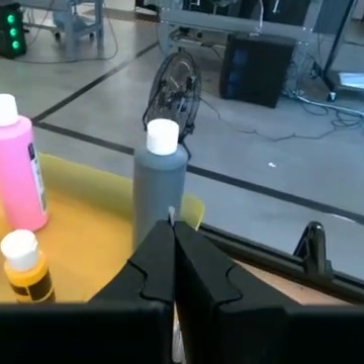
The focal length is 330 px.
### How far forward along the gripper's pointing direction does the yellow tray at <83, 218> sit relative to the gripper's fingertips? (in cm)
27.9

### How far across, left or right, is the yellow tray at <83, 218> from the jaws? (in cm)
left: 8.7

